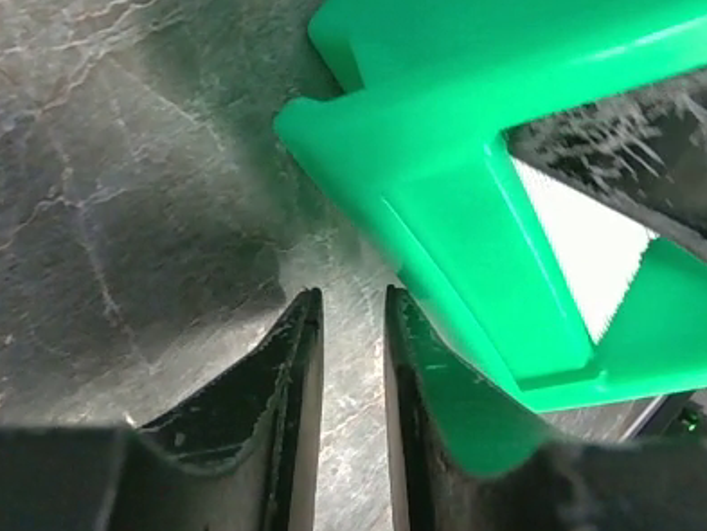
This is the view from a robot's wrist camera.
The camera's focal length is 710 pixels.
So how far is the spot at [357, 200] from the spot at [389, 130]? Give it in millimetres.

Somewhere around 19mm.

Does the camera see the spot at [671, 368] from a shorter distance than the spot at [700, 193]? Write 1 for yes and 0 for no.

0

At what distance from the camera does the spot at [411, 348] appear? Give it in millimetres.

Approximately 109mm.

